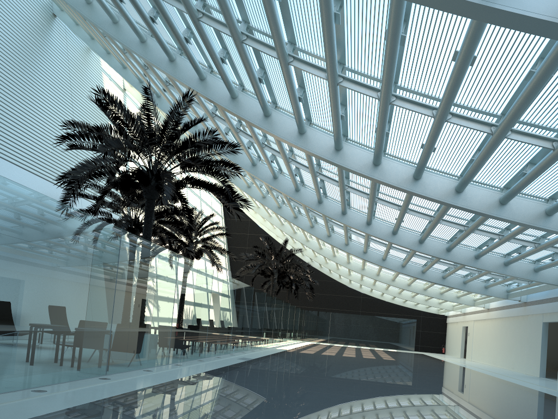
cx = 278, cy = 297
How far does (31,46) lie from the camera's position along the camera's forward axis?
1762 centimetres

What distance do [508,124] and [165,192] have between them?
23.0 feet

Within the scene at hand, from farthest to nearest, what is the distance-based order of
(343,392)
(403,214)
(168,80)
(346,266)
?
1. (346,266)
2. (168,80)
3. (403,214)
4. (343,392)

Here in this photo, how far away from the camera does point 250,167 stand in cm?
1764

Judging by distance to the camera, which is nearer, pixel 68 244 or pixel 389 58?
pixel 389 58

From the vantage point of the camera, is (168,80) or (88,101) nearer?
(168,80)

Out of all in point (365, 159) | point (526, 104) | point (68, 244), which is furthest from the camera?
point (365, 159)

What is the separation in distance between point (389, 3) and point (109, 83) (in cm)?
2182

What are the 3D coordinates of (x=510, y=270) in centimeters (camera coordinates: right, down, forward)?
(777, -93, 1595)

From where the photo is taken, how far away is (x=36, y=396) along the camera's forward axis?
6.04 m

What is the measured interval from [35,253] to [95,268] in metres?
1.50

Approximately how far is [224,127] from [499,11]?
13225mm

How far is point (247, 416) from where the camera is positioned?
616 cm

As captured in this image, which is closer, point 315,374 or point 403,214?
point 315,374

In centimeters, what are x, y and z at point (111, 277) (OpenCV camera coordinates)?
(-296, -36, 838)

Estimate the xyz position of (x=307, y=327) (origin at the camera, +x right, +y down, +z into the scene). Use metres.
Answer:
(2.44, 2.47, 40.45)

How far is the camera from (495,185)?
10.4 metres

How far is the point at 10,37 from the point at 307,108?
492 inches

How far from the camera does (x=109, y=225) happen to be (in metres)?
8.18

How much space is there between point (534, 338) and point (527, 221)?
39.1ft

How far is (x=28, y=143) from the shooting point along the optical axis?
16.6 m

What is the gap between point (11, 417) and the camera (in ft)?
16.2

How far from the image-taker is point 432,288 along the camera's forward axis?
92.1ft
